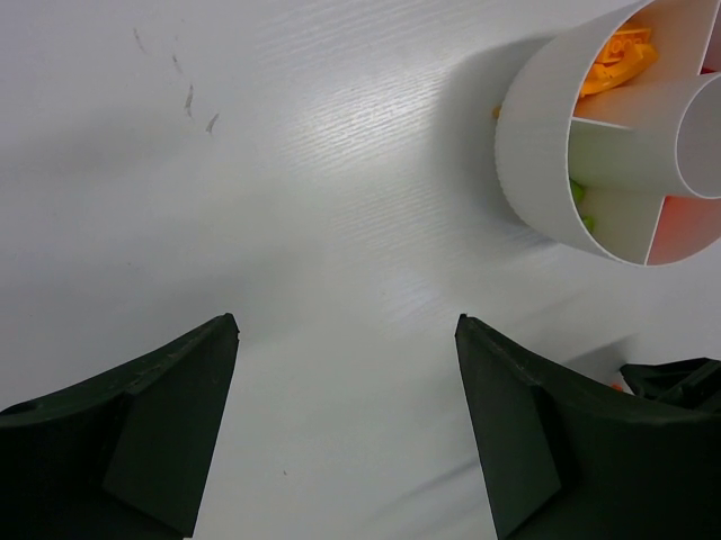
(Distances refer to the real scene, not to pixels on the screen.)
<question>How long would a straight line from pixel x=558, y=65 to pixel x=98, y=197 be?</question>
<answer>27.3 centimetres</answer>
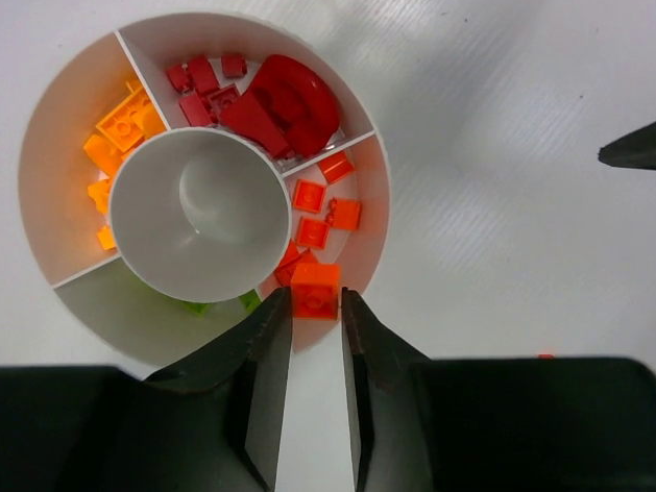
<question>How long would a straight line from pixel x=203, y=96 to pixel x=203, y=92 be?</question>
<answer>0.2 centimetres</answer>
